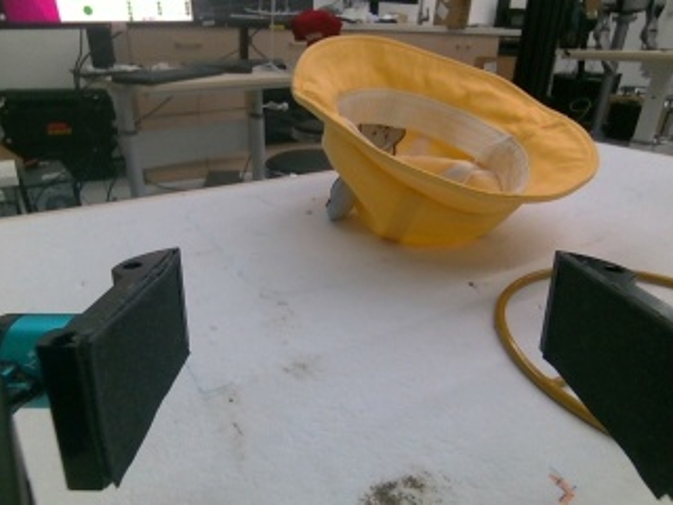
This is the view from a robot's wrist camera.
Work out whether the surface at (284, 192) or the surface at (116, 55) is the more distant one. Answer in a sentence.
The surface at (116, 55) is the farther one.
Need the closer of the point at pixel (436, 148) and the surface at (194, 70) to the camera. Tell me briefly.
Going with the point at pixel (436, 148).
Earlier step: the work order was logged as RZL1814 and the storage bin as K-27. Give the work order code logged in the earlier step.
RZL1814
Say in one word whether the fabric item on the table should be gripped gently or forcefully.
Gently
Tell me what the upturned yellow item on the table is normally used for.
Shading the head from sun
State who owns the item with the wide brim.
Can't tell from the photo
